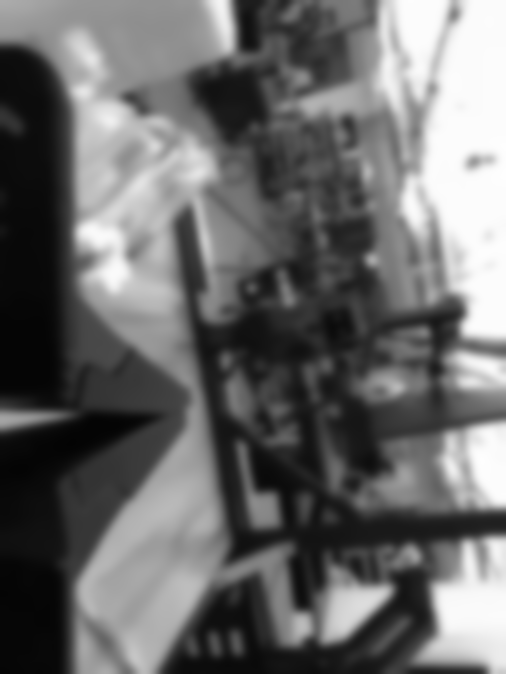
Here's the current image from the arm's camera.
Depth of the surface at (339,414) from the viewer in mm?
Looks like 1258 mm.

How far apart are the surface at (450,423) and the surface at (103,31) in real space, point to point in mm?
approx 1002 mm

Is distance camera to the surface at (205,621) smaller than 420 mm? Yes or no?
no

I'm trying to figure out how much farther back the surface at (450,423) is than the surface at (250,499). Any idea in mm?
223 mm behind.

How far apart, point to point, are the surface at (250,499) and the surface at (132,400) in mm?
Best guess: 808 mm.

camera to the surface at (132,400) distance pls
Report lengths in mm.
Close to 75 mm.

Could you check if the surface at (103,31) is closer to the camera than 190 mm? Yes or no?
no

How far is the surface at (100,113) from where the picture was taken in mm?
Close to 245 mm.

